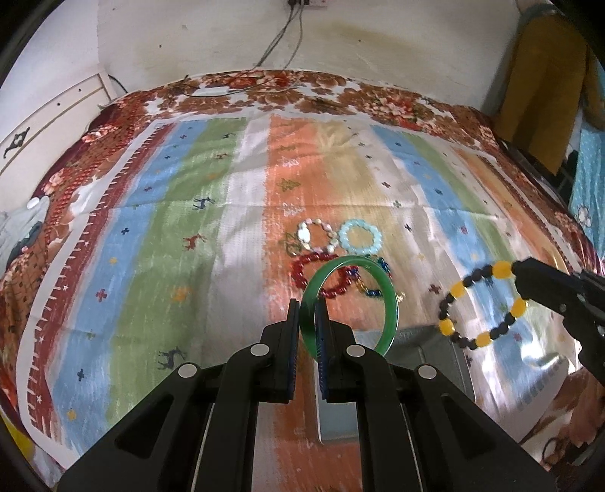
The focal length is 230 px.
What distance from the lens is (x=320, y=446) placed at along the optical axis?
15.7 centimetres

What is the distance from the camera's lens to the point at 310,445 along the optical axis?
6.20 inches

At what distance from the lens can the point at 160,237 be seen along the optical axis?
28.8 cm

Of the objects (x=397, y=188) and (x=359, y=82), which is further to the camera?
(x=359, y=82)

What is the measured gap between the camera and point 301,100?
0.696m

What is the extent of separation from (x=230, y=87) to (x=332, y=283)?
860 millimetres

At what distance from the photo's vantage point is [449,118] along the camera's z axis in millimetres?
804

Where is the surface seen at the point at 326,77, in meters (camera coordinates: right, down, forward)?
(0.083, -0.720, 0.774)

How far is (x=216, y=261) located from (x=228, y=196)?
0.129m

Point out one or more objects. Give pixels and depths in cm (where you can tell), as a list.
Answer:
- bed (235, 211): 33.8 cm
- green bangle (391, 306)

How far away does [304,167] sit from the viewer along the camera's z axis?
434 mm

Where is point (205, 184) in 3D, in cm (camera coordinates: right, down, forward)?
(-17.6, -11.4, 36.9)

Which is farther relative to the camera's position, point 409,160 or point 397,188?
point 409,160

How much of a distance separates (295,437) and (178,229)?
0.992ft

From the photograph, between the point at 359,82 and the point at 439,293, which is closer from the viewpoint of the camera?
the point at 439,293

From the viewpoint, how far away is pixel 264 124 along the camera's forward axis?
539mm

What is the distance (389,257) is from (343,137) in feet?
1.257

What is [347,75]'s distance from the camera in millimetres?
813
